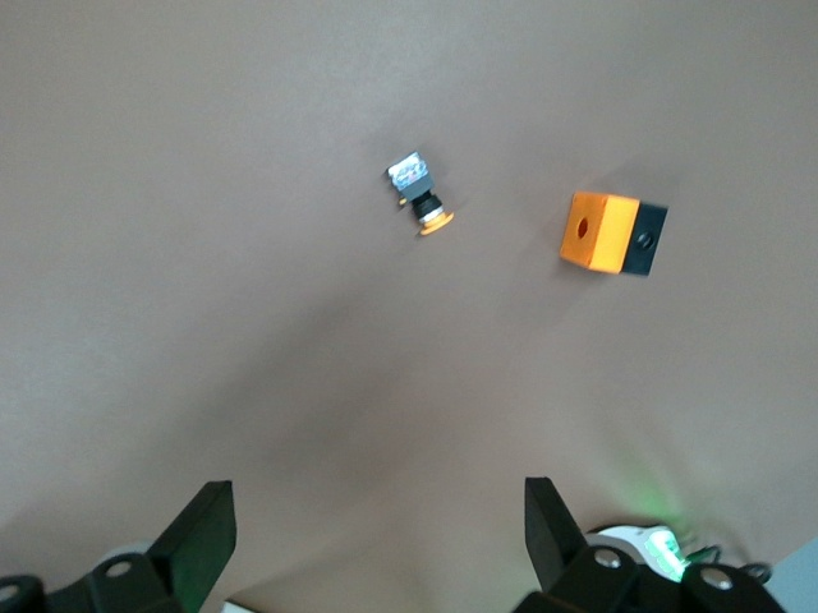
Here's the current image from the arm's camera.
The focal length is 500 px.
* **the orange block horizontal side vs hand:** Right
* **the orange block depth value:** 47.4 cm
* **Cam-frame end effector up/down to face the orange block:** Up
